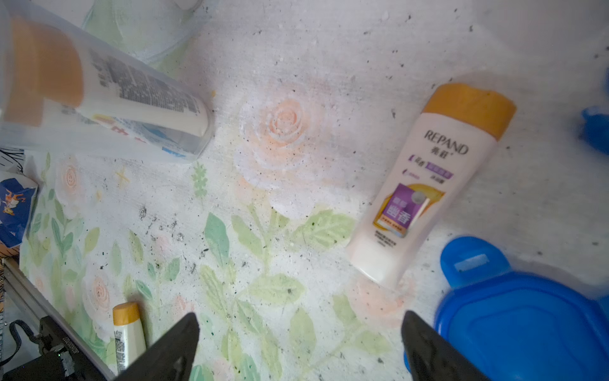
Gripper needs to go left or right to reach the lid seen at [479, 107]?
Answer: Right, judging by the image.
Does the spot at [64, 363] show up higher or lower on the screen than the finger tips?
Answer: In the camera image, the spot at [64, 363] appears lower than the finger tips.
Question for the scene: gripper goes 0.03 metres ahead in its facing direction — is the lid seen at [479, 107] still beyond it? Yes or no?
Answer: Yes.
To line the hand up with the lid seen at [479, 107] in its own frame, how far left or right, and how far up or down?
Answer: Shift 0.096 metres right and 0.078 metres up.
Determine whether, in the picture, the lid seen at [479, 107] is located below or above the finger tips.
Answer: In the picture, the lid seen at [479, 107] is above the finger tips.
